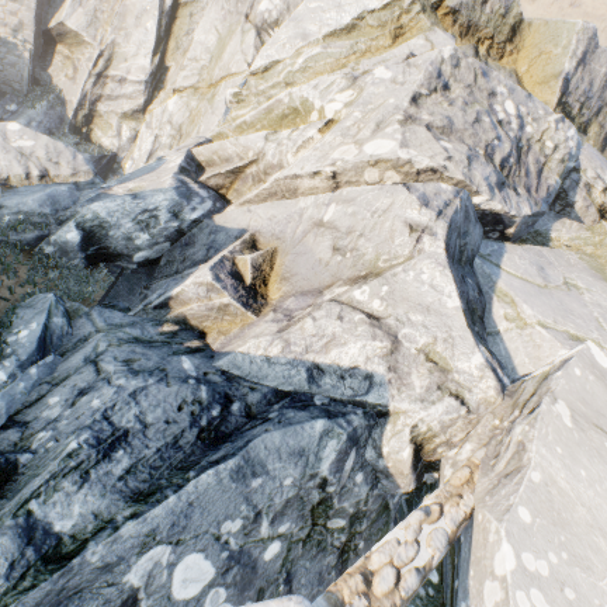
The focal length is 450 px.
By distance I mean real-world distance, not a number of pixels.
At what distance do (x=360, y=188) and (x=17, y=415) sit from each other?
6910mm

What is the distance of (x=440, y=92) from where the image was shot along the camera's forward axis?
11314 mm

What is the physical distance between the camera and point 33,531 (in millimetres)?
4834

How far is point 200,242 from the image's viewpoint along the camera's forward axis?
11.2 m

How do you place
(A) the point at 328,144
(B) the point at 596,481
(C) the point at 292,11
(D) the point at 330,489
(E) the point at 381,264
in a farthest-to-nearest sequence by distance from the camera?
(C) the point at 292,11, (A) the point at 328,144, (E) the point at 381,264, (D) the point at 330,489, (B) the point at 596,481

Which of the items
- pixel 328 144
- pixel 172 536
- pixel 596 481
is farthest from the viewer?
pixel 328 144

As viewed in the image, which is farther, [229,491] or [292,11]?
[292,11]

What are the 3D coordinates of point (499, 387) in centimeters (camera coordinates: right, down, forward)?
(273, 115, 610)

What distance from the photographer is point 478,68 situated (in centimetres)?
1210

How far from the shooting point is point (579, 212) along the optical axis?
1519 centimetres

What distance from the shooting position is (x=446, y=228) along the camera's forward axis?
25.1 ft

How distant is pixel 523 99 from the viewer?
523 inches

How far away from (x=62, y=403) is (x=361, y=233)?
216 inches

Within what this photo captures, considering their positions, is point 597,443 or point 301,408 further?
point 301,408

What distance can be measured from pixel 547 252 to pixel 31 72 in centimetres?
3185

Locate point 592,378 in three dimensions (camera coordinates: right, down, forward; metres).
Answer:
(3.53, 0.91, 5.23)

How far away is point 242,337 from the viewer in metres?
7.70

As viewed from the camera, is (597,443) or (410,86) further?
(410,86)

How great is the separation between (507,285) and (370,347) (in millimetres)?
4556

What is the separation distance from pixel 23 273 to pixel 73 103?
70.9 feet

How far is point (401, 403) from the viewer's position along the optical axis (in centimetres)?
605

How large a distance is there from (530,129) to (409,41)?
6.22 m

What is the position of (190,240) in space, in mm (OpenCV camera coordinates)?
(-2754, -1603, 11455)
